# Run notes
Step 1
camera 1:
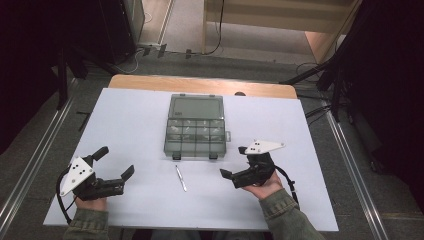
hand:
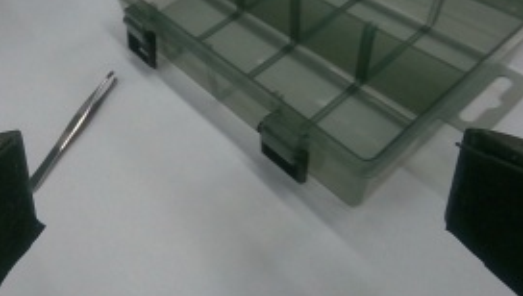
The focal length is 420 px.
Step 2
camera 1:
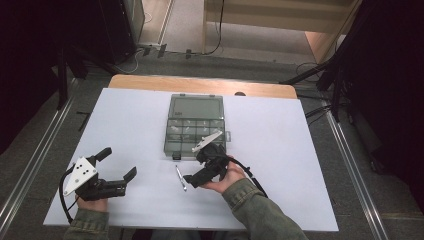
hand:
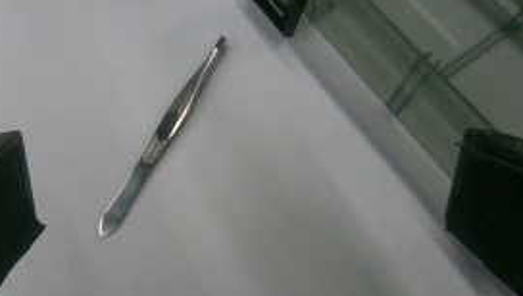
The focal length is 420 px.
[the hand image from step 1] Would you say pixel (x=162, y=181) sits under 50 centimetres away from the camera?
Yes
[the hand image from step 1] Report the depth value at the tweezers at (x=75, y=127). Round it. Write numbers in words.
Twenty-three centimetres
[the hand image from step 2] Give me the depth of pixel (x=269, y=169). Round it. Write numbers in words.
Sixteen centimetres
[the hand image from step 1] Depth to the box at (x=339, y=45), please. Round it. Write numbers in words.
Twenty-three centimetres
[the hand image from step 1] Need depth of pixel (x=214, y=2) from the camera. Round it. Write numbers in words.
Twenty-nine centimetres
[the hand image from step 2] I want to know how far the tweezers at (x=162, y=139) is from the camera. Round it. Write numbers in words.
Sixteen centimetres
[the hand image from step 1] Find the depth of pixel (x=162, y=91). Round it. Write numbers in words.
Twenty-four centimetres
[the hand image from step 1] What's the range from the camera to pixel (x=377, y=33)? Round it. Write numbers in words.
Twenty-one centimetres
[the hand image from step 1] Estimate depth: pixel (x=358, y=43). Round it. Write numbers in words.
Twenty-two centimetres
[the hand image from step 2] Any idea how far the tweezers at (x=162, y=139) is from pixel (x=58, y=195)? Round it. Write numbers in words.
Five centimetres
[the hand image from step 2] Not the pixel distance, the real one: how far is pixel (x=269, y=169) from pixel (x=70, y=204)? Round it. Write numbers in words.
Eight centimetres
